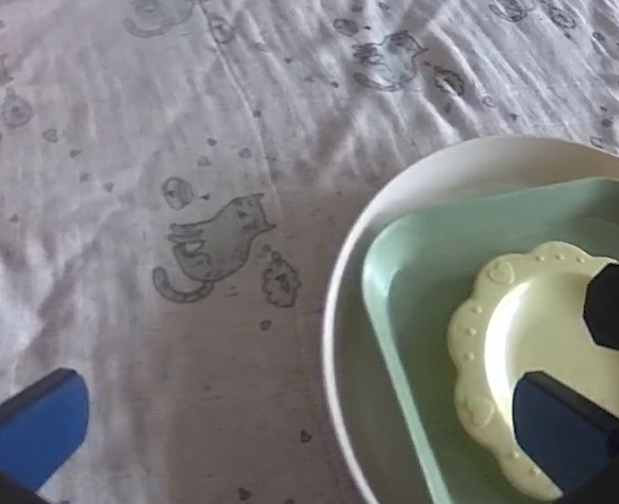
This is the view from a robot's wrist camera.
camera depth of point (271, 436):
8 inches
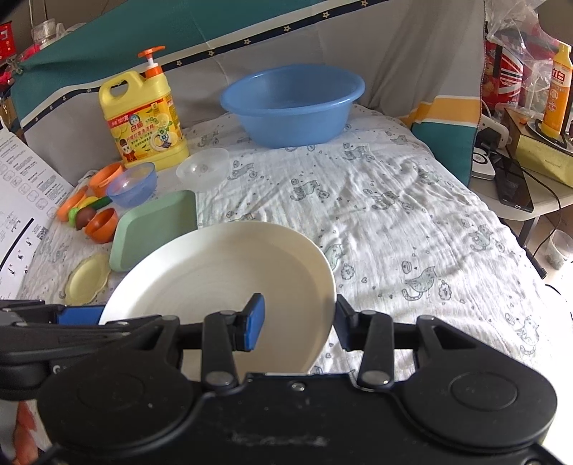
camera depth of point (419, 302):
9 inches
